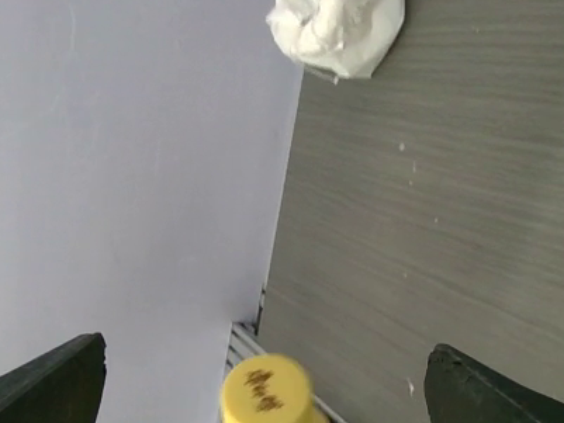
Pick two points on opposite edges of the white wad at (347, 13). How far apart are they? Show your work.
Physical size ~ 14.9 cm
Endpoints: (270, 13), (404, 13)
Apparent size = 404 - 270 = 134 px
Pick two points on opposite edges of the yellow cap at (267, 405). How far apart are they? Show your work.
Physical size ~ 2.8 cm
Endpoints: (223, 410), (311, 402)
Apparent size = sqrt((311 - 223)**2 + (410 - 402)**2) = 88 px
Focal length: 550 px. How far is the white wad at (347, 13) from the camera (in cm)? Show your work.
Distance from the camera = focal length * physical size / apparent size = 550 * 14.9 / 134 = 61.2 cm
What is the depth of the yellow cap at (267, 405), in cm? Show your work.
Distance from the camera = focal length * physical size / apparent size = 550 * 2.8 / 88 = 17.5 cm
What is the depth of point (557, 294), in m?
0.471
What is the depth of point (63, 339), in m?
0.810
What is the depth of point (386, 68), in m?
0.630
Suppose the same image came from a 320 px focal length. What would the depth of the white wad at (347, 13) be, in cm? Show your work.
Distance from the camera = focal length * physical size / apparent size = 320 * 14.9 / 134 = 35.6 cm
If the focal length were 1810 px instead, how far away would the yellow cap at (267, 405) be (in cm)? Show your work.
Distance from the camera = focal length * physical size / apparent size = 1810 * 2.8 / 88 = 57.6 cm
